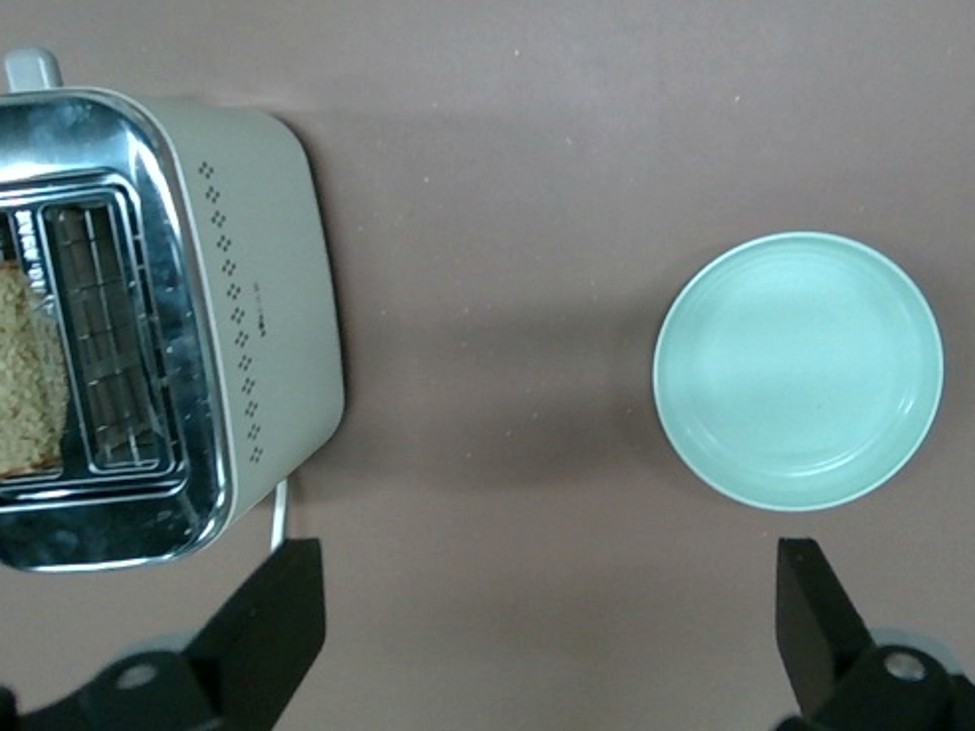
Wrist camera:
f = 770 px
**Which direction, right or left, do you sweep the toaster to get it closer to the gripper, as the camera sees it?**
right

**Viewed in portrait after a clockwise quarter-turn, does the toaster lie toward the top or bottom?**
top

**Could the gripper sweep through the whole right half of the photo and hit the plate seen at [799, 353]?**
yes

